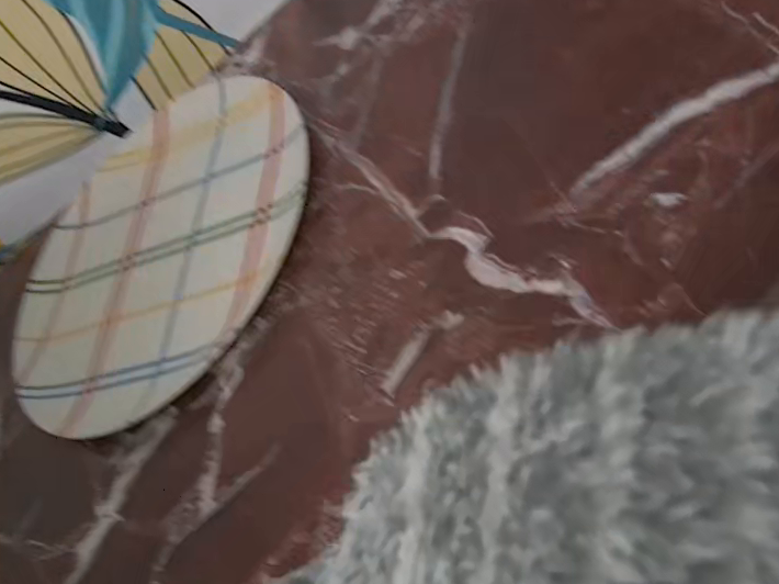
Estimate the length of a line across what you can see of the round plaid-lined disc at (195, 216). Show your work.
Real size ≈ 25.3 cm
Edge pixels: (33, 420), (291, 97)
Size in pixels = √((291 − 33)² + (420 − 97)²) = 413 px
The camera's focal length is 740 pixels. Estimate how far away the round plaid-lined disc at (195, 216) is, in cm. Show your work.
Distance from the camera = focal length × real size ÷ size in pixels = 740 × 25.3 ÷ 413 = 45.3 cm
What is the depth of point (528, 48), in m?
0.40
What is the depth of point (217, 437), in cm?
39.4
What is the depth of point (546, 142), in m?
0.36
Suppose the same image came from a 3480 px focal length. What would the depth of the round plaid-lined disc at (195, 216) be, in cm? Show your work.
Distance from the camera = focal length × real size ÷ size in pixels = 3480 × 25.3 ÷ 413 = 213.2 cm
